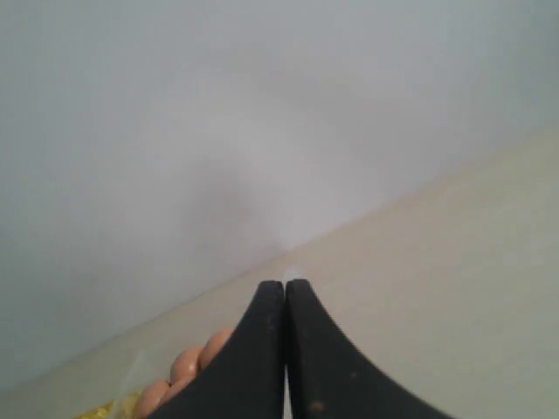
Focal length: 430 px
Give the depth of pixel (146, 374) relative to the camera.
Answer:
56.7 cm
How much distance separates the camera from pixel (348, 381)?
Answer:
7.1 cm
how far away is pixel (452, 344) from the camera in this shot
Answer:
37.8 cm
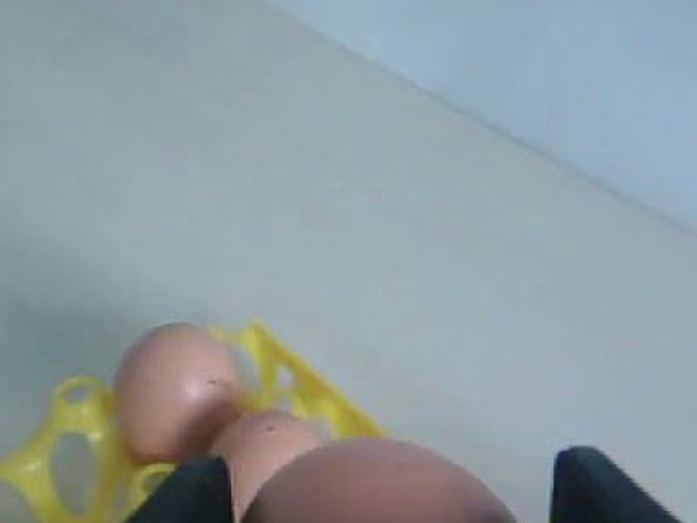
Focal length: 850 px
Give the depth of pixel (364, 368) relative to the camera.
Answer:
36.8 cm
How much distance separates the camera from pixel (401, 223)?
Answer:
44.2 cm
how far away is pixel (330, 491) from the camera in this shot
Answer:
10.2 cm
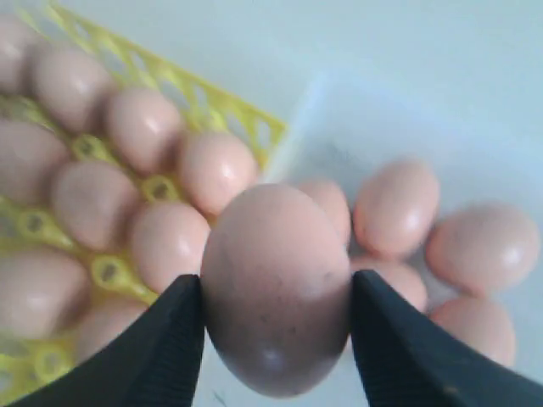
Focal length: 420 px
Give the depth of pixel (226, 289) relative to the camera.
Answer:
10.3 cm
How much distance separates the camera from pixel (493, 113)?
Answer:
27.9 cm
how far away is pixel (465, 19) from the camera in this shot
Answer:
30.1 cm
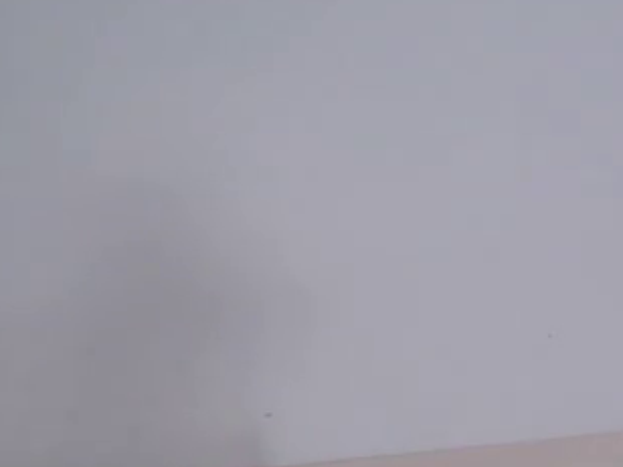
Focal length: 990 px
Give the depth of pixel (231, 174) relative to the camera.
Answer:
67.6 cm
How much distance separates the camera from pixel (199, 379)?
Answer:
72.0 cm
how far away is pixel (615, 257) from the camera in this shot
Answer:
66.9 cm
